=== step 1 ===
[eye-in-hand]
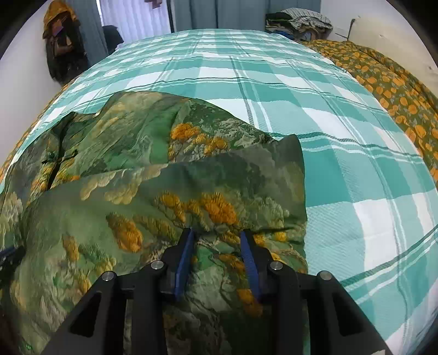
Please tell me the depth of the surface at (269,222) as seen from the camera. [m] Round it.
The surface at (269,222) sits about 0.09 m away.

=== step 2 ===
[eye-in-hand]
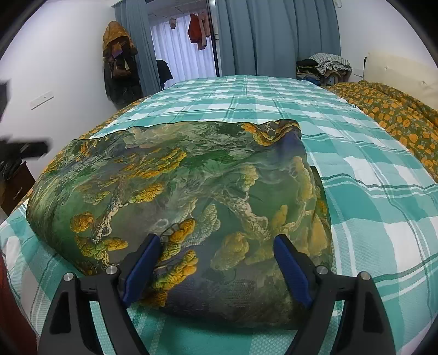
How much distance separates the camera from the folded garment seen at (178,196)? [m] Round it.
It's roughly 0.13 m from the lens.

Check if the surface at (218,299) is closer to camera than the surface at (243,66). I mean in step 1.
yes

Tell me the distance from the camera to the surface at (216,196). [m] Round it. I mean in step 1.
The depth is 0.09 m.

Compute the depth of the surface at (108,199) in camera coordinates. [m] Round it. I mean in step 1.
0.09 m, roughly.

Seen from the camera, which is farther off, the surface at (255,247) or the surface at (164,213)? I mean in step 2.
It would be the surface at (164,213).

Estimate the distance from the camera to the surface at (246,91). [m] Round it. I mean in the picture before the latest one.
Approximately 0.24 m.

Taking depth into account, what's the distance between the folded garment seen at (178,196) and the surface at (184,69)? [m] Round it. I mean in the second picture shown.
Somewhere around 3.98 m.

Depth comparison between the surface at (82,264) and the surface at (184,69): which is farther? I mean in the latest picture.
The surface at (184,69) is further.

